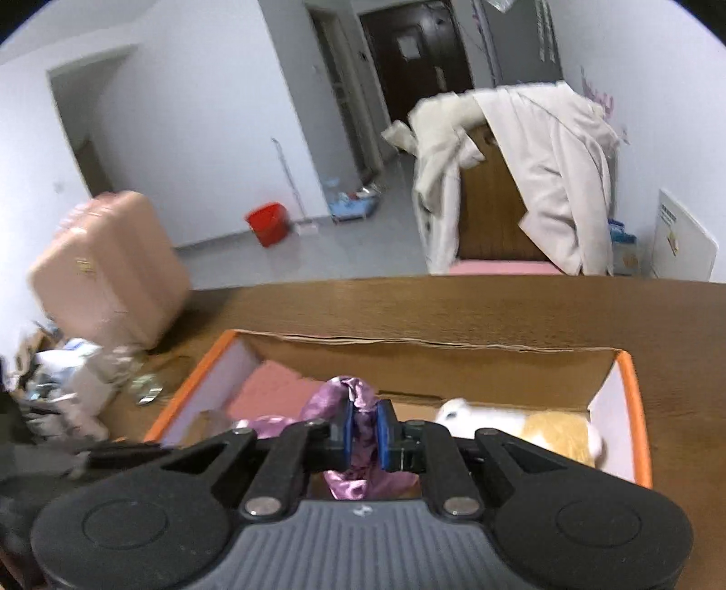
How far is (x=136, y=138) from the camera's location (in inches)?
96.30

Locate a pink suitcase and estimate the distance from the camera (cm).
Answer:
[109, 272], 36.1 cm

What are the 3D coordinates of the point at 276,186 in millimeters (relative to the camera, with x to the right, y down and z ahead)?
(-727, -1167, 2552)

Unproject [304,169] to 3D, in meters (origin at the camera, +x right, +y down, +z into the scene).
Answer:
(-0.467, -1.232, 2.400)

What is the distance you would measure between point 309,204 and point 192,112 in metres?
1.393

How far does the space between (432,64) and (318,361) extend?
440.9 centimetres

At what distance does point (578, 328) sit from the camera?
0.930 feet

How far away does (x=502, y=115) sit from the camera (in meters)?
0.636

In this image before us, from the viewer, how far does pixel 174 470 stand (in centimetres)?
6.8

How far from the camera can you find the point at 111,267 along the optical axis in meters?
0.363

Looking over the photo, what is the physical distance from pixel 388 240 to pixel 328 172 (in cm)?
92.9

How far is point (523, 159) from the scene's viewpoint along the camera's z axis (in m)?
0.665

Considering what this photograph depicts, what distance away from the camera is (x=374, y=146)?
352.2cm

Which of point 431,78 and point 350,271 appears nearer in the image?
point 350,271

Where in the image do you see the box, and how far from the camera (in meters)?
(630, 409), 0.144 meters

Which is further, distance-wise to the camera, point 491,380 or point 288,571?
point 491,380

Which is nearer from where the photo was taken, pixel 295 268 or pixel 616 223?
pixel 616 223

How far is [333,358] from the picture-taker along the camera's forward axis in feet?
0.905

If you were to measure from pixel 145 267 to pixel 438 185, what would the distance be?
67.5 centimetres
